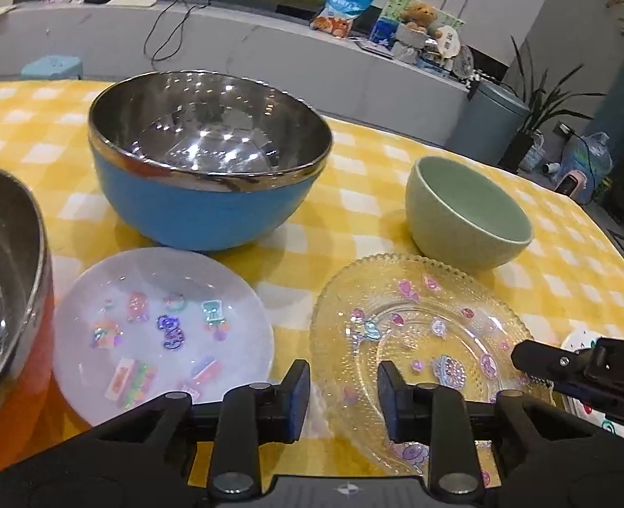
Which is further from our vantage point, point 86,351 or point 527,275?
point 527,275

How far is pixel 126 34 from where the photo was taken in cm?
118.6

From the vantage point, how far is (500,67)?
1.635 metres

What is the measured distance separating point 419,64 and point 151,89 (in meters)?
1.586

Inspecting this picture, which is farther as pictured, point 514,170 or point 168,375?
point 514,170

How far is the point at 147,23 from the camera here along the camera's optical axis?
117.9 centimetres

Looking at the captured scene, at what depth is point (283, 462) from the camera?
5.37 inches

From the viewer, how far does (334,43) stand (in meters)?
1.336

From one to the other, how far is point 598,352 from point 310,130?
0.613ft

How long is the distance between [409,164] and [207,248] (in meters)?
0.267

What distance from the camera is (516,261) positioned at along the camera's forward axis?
31.1 centimetres

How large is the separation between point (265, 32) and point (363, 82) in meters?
0.448

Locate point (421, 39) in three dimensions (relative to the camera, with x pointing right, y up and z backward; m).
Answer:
(0.452, 0.943, -1.434)

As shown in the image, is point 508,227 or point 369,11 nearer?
point 508,227

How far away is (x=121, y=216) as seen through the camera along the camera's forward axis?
0.568ft

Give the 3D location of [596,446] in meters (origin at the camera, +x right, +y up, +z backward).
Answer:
(0.057, -0.038, -0.054)

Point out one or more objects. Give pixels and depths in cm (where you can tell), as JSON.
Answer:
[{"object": "green bowl", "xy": [468, 214]}, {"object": "long grey counter", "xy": [242, 49], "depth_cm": 131.9}, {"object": "blue steel bowl", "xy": [206, 177], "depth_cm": 14.6}, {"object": "clear glass plate", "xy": [422, 342]}, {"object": "small white sticker plate", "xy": [159, 332], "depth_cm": 15.9}]

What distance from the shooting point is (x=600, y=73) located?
155.8cm
